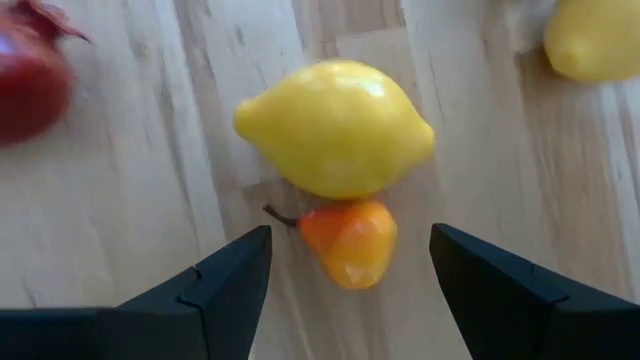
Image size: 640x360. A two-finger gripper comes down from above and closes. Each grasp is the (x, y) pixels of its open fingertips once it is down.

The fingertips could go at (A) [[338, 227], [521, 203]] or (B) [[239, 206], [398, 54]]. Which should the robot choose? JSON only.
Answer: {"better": "B", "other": "slips"}

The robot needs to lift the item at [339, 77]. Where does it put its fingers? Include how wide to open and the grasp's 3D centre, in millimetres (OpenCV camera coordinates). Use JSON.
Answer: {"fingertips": [[259, 196], [388, 71]], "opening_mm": 68, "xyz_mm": [0, -18, 122]}

